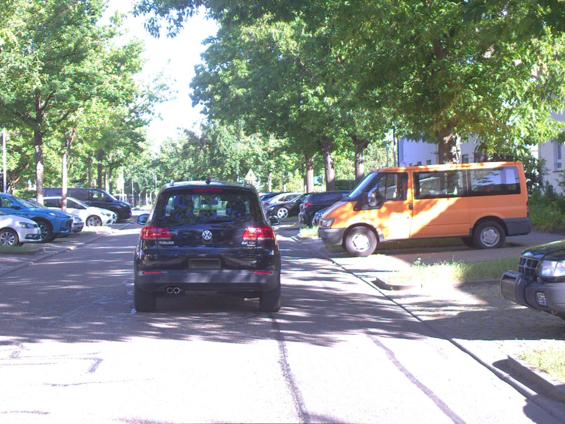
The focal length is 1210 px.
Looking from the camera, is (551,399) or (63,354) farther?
(63,354)

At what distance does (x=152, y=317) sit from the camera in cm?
1440

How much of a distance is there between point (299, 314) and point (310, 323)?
106 cm

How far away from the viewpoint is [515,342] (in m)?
12.0

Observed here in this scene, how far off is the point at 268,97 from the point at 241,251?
38.7 m

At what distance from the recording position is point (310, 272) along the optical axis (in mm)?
21694

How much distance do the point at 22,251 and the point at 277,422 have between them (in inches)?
922

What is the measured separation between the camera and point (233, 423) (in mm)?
7913

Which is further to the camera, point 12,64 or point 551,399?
point 12,64

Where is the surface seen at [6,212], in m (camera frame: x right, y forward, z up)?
(-8.07, 35.23, -0.02)

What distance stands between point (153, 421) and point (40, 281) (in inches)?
534

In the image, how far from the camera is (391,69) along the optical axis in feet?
99.0

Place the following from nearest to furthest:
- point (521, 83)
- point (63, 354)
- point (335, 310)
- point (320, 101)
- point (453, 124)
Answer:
1. point (63, 354)
2. point (335, 310)
3. point (521, 83)
4. point (453, 124)
5. point (320, 101)

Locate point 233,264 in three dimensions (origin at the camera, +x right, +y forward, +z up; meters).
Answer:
(-0.57, 14.18, -0.61)

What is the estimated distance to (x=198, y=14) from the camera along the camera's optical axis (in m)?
30.5

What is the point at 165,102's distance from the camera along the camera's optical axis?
3121 inches

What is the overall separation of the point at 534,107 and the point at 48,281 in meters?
14.1

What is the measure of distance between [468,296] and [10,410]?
9520 millimetres

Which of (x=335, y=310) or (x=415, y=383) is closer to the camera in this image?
(x=415, y=383)

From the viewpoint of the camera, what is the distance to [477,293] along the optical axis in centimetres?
1702

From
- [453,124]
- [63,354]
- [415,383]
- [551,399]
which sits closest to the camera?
[551,399]

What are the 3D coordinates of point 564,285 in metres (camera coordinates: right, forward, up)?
(2.72, 11.72, -0.70)

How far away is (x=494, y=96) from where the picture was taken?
1127 inches
